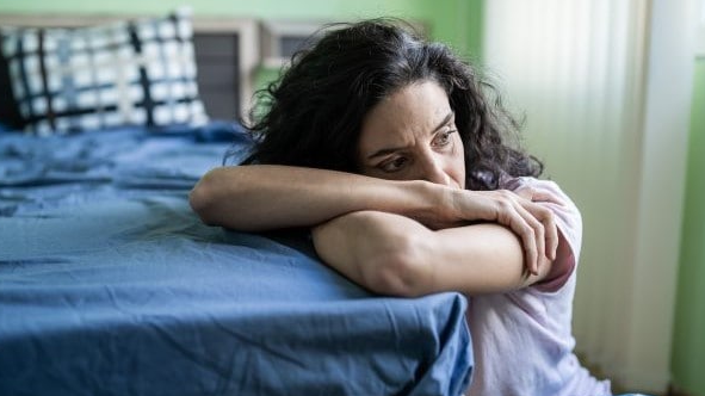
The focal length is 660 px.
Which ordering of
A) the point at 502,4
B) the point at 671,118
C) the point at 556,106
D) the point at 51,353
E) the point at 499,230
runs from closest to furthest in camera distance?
the point at 51,353 → the point at 499,230 → the point at 671,118 → the point at 556,106 → the point at 502,4

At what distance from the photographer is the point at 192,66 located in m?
2.63

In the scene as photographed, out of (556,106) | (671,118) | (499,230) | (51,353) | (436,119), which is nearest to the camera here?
(51,353)

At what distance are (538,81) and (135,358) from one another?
195 centimetres

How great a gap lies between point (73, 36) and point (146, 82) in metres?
0.32

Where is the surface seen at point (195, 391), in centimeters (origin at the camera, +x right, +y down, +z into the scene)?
(-14, 18, 61)

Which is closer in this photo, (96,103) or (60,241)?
(60,241)

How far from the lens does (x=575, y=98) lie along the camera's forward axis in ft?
6.74

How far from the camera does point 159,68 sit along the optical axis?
2.52m

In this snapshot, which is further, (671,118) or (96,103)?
(96,103)

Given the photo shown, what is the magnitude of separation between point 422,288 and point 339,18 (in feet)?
8.25

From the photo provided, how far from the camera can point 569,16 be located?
2092 millimetres

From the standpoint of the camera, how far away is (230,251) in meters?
0.83

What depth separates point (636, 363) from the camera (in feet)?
5.76

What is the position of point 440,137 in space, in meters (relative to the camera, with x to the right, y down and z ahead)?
(0.12, -0.08, 0.91)

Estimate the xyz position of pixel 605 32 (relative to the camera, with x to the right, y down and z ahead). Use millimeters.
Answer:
(725, -473, 1882)

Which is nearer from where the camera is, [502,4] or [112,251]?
[112,251]

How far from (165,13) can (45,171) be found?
1405 millimetres

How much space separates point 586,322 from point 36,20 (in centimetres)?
242

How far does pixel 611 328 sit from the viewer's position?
6.11ft

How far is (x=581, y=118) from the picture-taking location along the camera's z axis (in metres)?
2.03

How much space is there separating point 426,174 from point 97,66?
1.93 meters

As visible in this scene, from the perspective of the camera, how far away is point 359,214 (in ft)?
2.53
